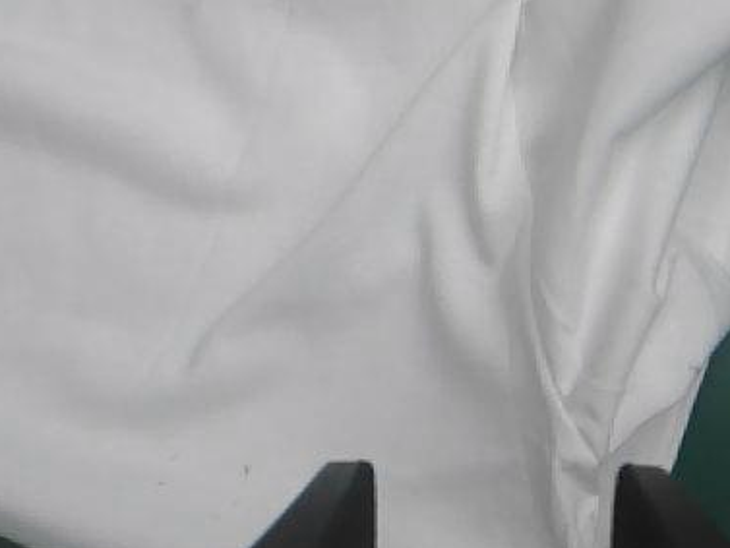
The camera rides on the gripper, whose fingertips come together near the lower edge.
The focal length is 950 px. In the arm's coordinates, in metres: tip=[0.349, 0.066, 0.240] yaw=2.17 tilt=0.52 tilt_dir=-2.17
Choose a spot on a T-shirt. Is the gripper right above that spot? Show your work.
T-shirt: at (275, 169)
Going straight down, the gripper lands at: (582, 463)
Offset right in the picture: about -0.101 m
Offset up in the picture: about 0.087 m
Picture right, in the arm's axes = (cos(yaw), sin(yaw)) = (cos(2.17), sin(2.17)) = (-0.564, 0.826)
Picture up, in the arm's axes = (-sin(yaw), cos(yaw)) = (-0.826, -0.564)
Move = offset right * picture right + offset up * picture up = -0.101 * (-0.564, 0.826) + 0.087 * (-0.826, -0.564) = (-0.015, -0.132) m
New position = tip + move = (0.349, 0.066) + (-0.015, -0.132) = (0.334, -0.066) m
Length of the move = sqrt((-0.015)^2 + (-0.132)^2) = 0.133 m
Lined up (within 0.02 m)? 0.133 >= 0.02, so no
